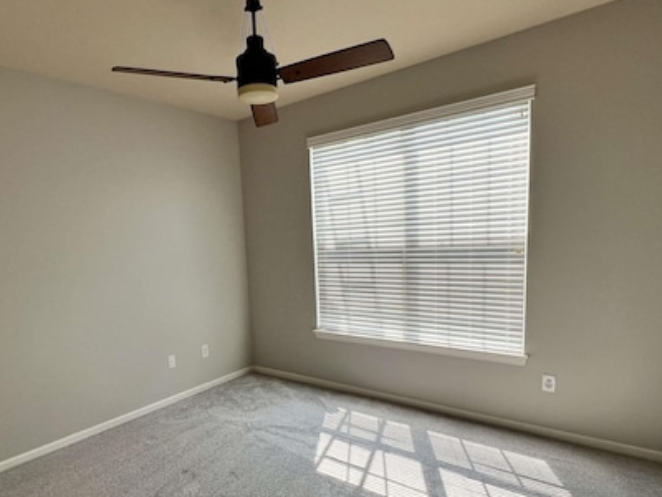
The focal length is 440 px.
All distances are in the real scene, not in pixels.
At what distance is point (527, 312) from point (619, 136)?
3.66 feet

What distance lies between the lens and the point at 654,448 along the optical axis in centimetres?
269

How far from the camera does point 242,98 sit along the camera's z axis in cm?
214

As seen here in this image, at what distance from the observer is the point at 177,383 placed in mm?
3655

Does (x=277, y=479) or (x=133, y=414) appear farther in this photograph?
(x=133, y=414)

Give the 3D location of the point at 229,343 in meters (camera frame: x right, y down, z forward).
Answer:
(-1.03, 0.95, 4.18)

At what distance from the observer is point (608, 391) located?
9.19 ft

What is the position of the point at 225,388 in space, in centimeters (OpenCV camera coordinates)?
(-101, 133, 393)

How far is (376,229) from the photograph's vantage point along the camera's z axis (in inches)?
144

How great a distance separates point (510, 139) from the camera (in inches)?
121

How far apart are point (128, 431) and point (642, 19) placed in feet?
13.3

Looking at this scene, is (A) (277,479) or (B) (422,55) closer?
(A) (277,479)

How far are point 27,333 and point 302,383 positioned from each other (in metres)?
2.34

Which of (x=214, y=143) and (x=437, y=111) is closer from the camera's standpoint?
(x=437, y=111)

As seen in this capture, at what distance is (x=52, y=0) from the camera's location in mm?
2131

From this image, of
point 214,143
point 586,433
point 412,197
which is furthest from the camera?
point 214,143

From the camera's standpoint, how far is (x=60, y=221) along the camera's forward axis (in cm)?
291

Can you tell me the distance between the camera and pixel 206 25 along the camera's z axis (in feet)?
8.18

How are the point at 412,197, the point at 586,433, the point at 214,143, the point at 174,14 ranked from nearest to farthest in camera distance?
the point at 174,14 < the point at 586,433 < the point at 412,197 < the point at 214,143

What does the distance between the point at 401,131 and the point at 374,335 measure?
1.60 m

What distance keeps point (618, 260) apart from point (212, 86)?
2.89 meters

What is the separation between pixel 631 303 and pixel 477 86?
163 cm

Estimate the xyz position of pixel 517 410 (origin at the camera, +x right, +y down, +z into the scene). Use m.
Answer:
(1.26, 1.13, 3.09)
